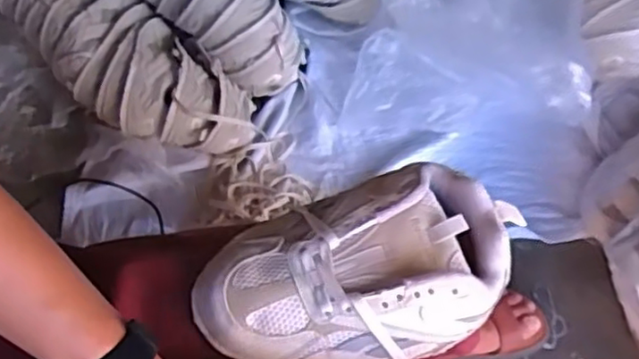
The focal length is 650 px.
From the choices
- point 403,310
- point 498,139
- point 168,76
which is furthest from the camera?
point 498,139

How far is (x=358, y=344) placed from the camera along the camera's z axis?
44.8 centimetres

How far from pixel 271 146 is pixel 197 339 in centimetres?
57.1

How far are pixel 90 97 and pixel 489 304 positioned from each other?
2.246ft

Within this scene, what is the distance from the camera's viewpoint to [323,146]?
101.7 centimetres

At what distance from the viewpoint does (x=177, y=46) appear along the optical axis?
935 millimetres

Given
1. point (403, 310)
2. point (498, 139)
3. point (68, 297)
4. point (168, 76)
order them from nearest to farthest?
point (68, 297) → point (403, 310) → point (168, 76) → point (498, 139)

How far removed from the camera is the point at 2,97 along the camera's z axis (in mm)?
942

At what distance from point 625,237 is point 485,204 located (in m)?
0.504

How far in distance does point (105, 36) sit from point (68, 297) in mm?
650

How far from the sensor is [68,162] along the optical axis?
3.076 feet

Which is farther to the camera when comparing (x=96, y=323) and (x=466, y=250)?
(x=466, y=250)

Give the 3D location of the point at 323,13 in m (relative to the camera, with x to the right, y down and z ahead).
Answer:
(0.004, -0.269, 1.067)

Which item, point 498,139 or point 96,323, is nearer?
point 96,323

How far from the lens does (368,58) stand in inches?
38.30

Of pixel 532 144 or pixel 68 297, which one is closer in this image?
pixel 68 297

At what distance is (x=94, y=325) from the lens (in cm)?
34.7

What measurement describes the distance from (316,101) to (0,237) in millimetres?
737

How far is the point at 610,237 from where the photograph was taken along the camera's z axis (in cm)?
91.9

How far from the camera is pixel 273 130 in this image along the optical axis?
101.5 cm

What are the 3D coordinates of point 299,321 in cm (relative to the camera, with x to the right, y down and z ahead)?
(-1.4, 9.5, 43.8)

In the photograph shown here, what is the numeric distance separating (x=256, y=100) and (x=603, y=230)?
20.20 inches

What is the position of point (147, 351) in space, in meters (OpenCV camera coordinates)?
(-0.097, 0.097, 0.356)
